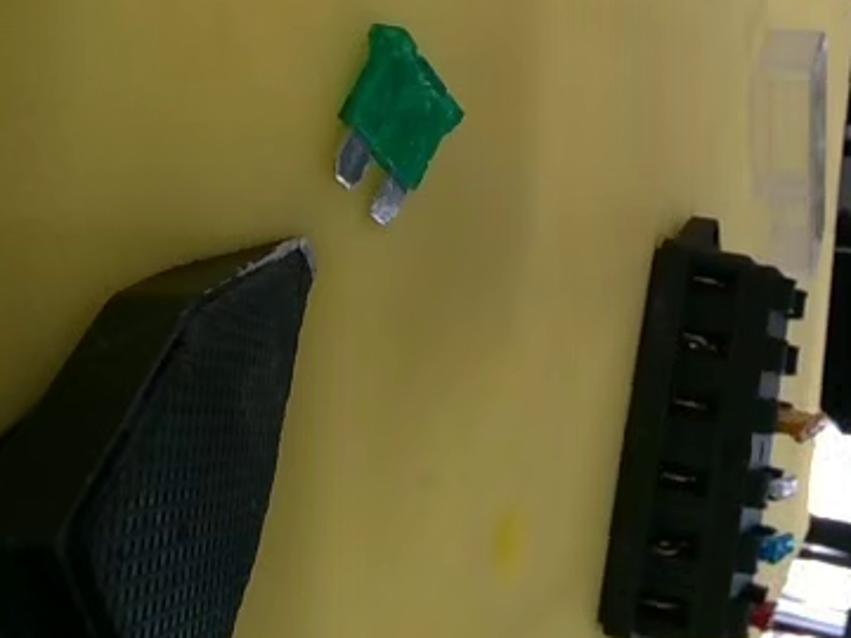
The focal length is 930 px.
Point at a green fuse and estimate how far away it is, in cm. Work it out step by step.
Position in the image: (400, 112)
Edges: (344, 182), (425, 60)
Apparent size = √((425 - 344)² + (182 - 60)²) = 146 px
True size ≈ 1.9 cm
Distance = focal length × true size / apparent size = 930 × 1.9 / 146 = 12.1 cm
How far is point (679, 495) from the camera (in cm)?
22.2
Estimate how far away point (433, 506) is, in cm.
13.4
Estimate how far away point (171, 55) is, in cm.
8.5
